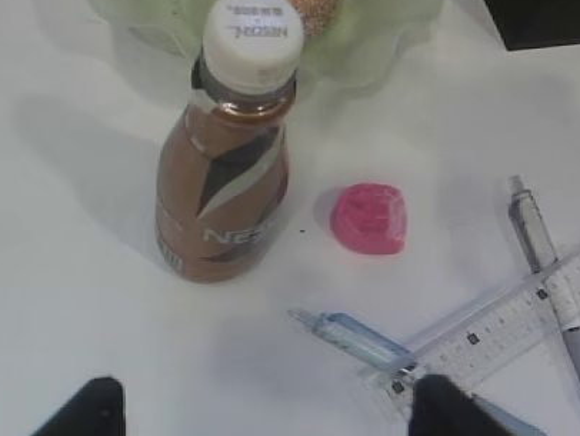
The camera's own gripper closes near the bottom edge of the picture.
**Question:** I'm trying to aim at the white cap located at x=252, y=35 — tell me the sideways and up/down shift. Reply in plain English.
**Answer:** The gripper is lined up with the white cap located at x=252, y=35 once it moves 0.4 cm left and 5.4 cm up.

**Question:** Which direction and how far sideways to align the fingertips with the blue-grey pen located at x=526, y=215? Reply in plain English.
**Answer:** Measured left/right from the fingertips, the blue-grey pen located at x=526, y=215 sits 15.1 cm right.

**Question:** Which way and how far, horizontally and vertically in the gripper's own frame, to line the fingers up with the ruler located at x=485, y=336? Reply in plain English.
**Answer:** The in-plane displacement from the gripper axis to the ruler located at x=485, y=336 amounts to 11.4 cm right and 10.2 cm down.

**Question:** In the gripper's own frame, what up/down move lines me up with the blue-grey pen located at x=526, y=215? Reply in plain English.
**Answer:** The up/down move of the end effector in its own frame that lines it up with the blue-grey pen located at x=526, y=215 is 5.7 cm down.

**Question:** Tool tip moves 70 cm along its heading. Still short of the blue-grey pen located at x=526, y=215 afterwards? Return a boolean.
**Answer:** false

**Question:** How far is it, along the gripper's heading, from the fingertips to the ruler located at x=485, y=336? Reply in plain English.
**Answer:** The approach depth from the fingertips to the ruler located at x=485, y=336 is about 22.0 cm.

